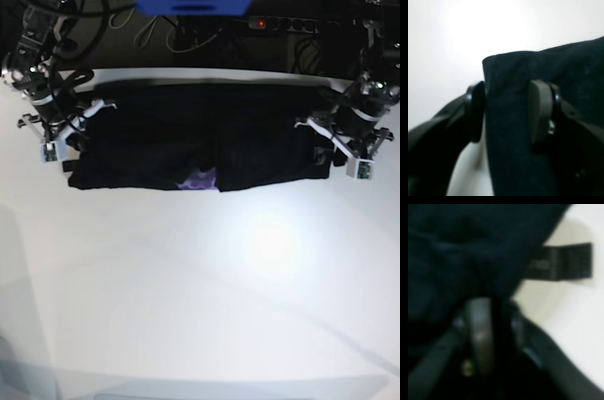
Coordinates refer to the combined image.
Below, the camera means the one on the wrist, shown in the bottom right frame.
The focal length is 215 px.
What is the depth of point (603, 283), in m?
0.120
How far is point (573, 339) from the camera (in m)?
0.120
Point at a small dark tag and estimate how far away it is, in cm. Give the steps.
Location: (559, 262)
Endpoints: (557, 245), (559, 280)
Size in the image = sqrt((559 - 557)^2 + (280 - 245)^2) = 35 px
True size: about 1.9 cm
Depth = focal length * true size / size in the image = 215 * 1.9 / 35 = 11.7 cm
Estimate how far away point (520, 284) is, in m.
0.116
